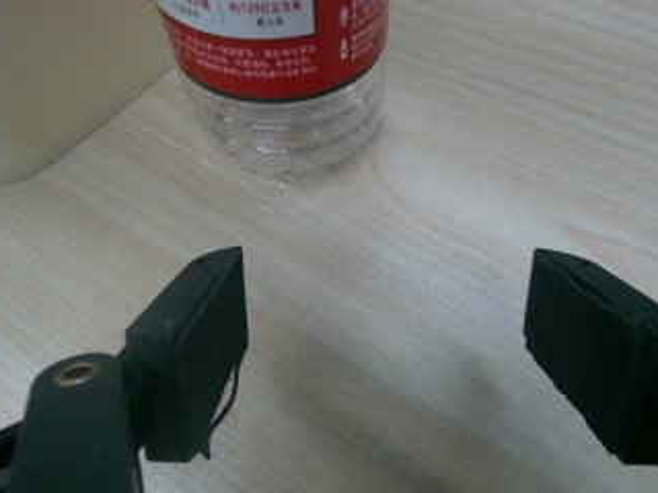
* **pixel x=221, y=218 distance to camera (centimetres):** 15
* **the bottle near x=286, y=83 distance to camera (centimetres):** 11
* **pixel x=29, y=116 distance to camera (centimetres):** 15
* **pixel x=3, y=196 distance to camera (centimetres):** 16
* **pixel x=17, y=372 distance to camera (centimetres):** 13
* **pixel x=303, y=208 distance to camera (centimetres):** 15
